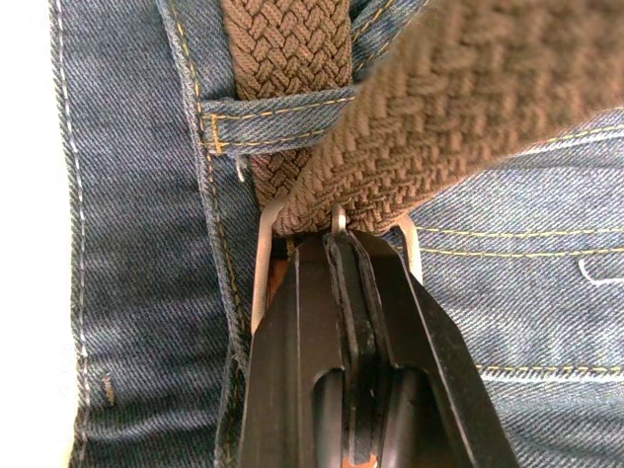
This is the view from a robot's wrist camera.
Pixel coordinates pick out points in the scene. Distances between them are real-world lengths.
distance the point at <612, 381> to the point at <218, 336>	11 centimeters.
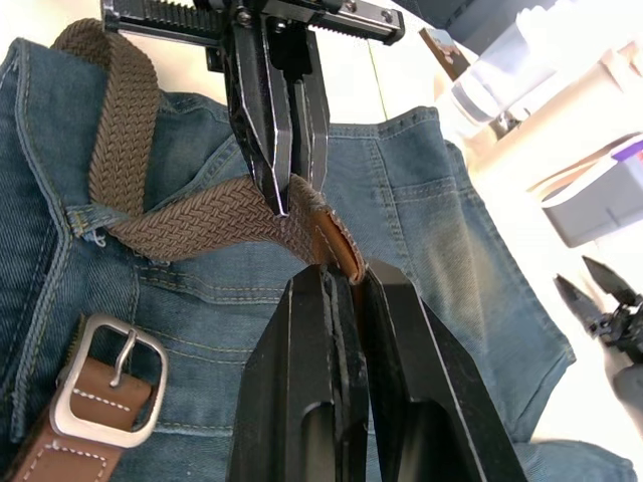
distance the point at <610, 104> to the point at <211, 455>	42 centimeters.
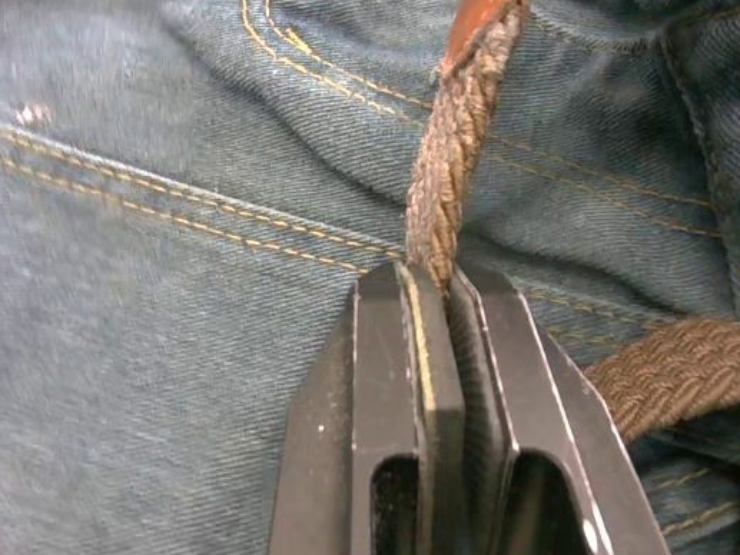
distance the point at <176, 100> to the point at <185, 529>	10 centimeters.
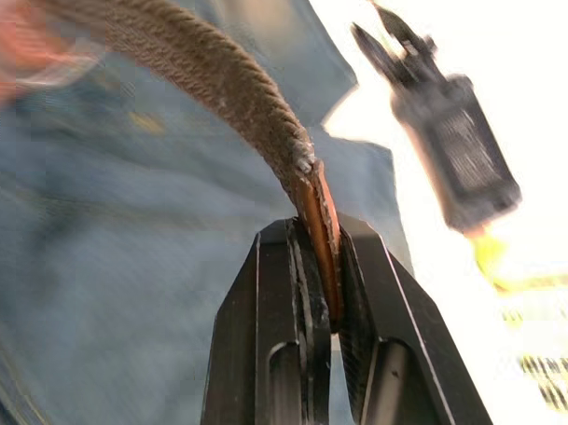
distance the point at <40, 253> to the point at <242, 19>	25 centimeters.
